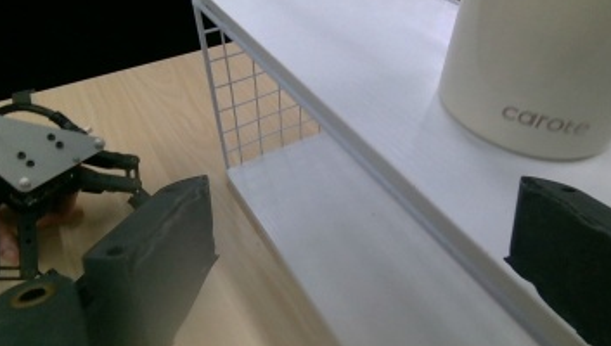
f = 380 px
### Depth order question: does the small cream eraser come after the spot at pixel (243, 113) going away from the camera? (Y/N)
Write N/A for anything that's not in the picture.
N/A

### Point to a white shelf, then give the depth in cm. Write N/A for anything that's not in the picture.
(343, 59), 20 cm

### Where along the depth axis is the spot at pixel (443, 73), counting from the camera? Roughly is fine.
Roughly 17 cm.

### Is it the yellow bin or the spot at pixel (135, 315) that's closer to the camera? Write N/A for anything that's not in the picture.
N/A

### Give a pixel on the tumbler, and its distance along the optical axis in cm. Write N/A for anything that's not in the picture.
(559, 49), 12 cm

